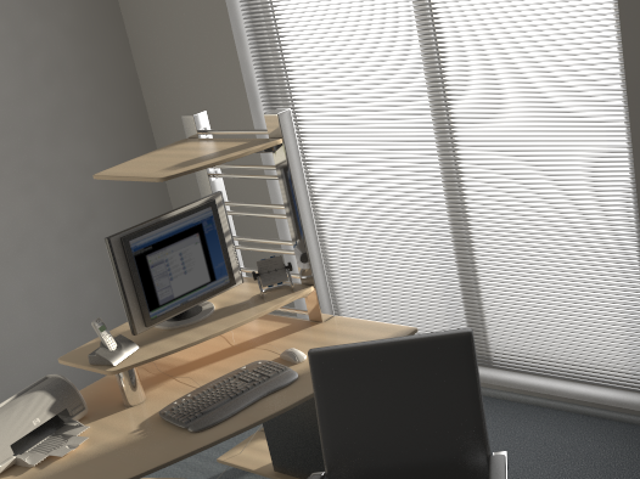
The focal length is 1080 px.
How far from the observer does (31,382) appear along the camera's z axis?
5419 mm

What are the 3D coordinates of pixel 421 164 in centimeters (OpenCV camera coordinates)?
(45, -33, 483)

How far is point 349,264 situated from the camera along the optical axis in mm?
5344

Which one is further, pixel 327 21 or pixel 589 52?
pixel 327 21

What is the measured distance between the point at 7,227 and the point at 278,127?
1.92 metres

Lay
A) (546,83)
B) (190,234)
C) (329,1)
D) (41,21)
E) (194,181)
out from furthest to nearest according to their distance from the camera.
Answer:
1. (194,181)
2. (41,21)
3. (329,1)
4. (546,83)
5. (190,234)

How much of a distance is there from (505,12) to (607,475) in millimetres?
1838

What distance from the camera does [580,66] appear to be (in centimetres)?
424

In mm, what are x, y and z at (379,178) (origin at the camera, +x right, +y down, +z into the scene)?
(273, -282, 5001)

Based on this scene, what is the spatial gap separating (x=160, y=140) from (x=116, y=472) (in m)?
2.82

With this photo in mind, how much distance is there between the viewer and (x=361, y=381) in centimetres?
311

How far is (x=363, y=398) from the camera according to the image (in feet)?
10.2

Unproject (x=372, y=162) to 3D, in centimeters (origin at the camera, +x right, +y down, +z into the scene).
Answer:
(24, -35, 498)

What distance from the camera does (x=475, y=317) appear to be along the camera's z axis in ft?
16.1

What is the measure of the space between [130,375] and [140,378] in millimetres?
257

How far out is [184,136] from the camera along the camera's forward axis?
573cm

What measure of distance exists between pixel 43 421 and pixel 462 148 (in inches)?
82.3

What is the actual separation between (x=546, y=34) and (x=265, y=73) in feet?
5.41

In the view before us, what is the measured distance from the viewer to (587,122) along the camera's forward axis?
13.7 ft

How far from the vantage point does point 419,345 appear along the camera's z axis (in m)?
3.08

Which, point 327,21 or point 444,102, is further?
point 327,21

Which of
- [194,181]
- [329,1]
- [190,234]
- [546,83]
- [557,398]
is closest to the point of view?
[190,234]
